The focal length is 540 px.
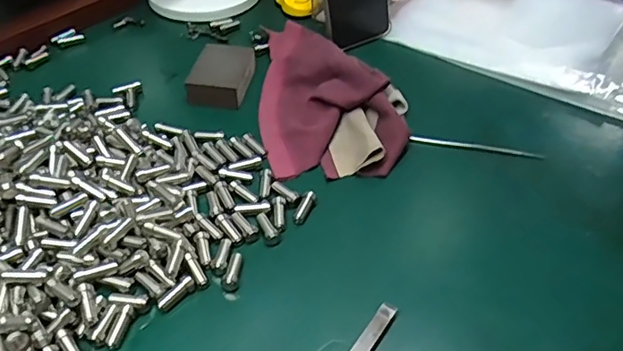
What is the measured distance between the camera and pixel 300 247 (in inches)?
15.41

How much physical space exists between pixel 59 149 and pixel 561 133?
1.395 ft

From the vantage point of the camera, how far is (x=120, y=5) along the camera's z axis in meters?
0.64

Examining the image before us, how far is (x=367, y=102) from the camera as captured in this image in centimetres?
47.7

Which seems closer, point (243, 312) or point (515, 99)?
point (243, 312)

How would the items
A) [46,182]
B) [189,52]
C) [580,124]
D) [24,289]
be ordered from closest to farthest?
[24,289], [46,182], [580,124], [189,52]

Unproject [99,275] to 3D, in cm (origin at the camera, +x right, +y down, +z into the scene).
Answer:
(-14.0, 6.6, 35.5)

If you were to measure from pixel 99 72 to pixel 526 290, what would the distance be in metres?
0.46

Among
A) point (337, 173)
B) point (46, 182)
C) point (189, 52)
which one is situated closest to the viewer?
point (46, 182)

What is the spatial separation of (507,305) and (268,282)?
205 millimetres

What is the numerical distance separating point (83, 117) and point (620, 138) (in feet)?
1.57

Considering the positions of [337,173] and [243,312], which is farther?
[337,173]

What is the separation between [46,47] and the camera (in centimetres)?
58.3

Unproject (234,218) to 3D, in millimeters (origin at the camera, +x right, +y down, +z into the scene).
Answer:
(-57, 32, 399)

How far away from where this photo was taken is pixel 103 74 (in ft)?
1.81

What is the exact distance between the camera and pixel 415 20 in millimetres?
632

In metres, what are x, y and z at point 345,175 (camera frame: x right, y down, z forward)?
(0.029, 0.000, 0.443)

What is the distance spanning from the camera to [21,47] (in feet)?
1.89

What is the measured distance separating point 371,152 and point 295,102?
0.10m

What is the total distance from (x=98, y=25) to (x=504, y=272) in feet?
1.68

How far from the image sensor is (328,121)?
473 mm

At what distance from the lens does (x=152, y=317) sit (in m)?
0.35

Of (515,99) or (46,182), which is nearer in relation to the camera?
(46,182)
